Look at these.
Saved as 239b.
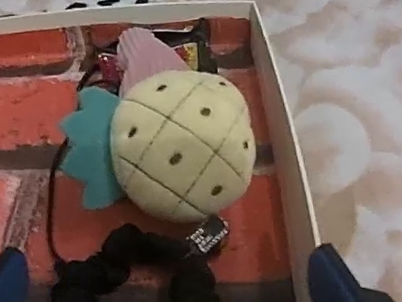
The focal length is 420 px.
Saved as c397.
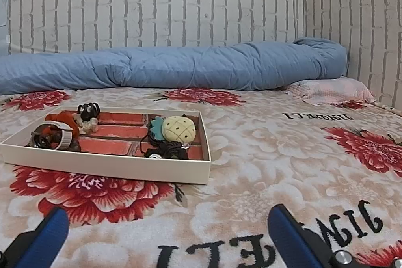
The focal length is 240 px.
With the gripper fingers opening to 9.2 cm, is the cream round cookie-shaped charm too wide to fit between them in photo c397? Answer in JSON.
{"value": false}
